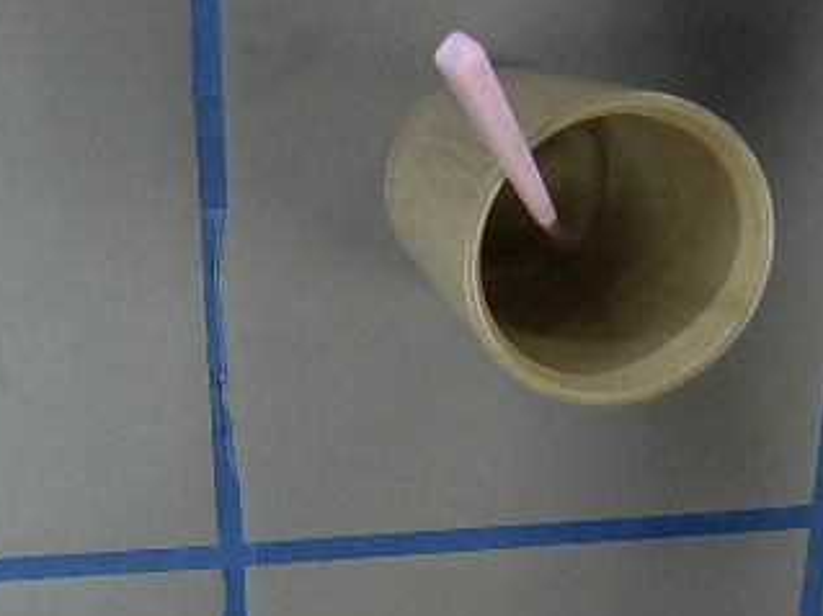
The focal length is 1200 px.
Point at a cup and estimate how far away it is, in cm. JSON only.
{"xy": [602, 320], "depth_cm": 36.6}
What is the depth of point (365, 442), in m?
0.458
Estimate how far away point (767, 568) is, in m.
0.485
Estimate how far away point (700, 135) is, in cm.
30.3
